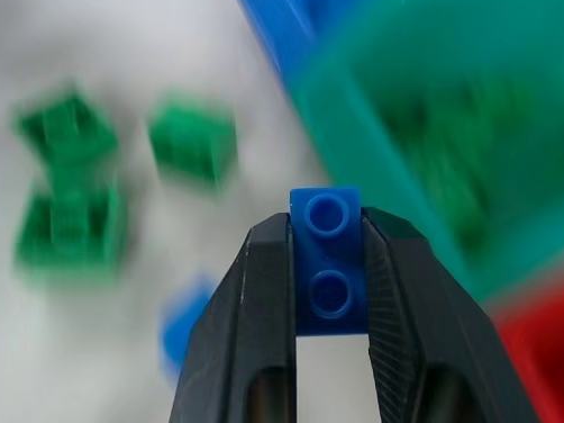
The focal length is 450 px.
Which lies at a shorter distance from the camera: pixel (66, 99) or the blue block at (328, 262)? blue block at (328, 262)
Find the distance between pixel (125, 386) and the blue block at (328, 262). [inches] 4.5
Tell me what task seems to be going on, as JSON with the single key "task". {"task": "picking up toy bricks and probably sorting them into bins by colour"}
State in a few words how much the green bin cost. Can't tell from the photo.
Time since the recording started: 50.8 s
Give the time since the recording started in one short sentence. The recording started 50.8 s ago.
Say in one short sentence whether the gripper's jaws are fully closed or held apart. The jaws are held partly open, with an object between them.
